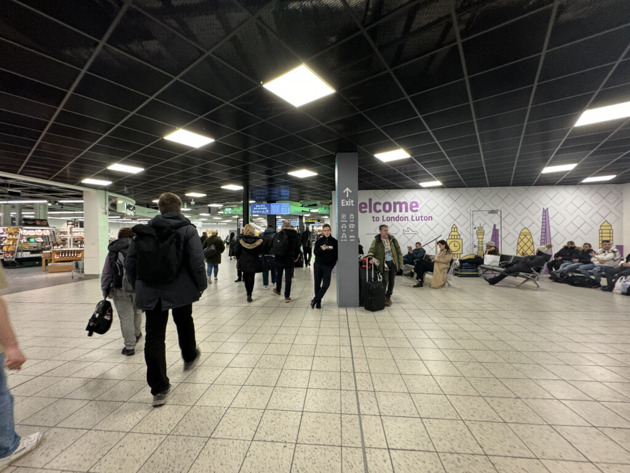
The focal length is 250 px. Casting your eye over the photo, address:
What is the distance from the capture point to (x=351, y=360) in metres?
2.88

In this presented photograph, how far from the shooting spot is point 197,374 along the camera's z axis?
102 inches

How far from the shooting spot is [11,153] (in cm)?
571

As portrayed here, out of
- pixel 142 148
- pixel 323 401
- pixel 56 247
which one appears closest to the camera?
pixel 323 401

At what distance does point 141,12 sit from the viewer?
2.23 meters

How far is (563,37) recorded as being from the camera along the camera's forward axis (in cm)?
255

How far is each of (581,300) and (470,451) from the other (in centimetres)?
643

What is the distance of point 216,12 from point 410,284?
25.0 ft

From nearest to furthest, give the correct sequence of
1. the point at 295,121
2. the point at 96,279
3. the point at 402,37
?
the point at 402,37 < the point at 295,121 < the point at 96,279

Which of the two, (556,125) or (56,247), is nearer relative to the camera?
(556,125)

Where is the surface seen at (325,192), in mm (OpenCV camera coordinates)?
(476, -2064, 11766)

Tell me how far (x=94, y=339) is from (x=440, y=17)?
221 inches

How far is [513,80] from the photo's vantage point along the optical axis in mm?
3225

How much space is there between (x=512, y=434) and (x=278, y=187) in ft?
31.7

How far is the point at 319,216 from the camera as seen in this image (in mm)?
26500

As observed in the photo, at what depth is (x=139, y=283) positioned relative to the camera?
6.78ft

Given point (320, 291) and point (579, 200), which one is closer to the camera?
point (320, 291)

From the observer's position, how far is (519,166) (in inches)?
292

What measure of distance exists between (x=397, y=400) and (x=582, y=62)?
4.24 m

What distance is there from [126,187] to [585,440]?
42.1 feet

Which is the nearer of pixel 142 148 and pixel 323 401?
pixel 323 401

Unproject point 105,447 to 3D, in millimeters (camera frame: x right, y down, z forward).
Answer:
(-1412, 1420, 1690)

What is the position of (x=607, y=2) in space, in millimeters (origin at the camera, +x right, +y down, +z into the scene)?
(2566, -2048, 2199)
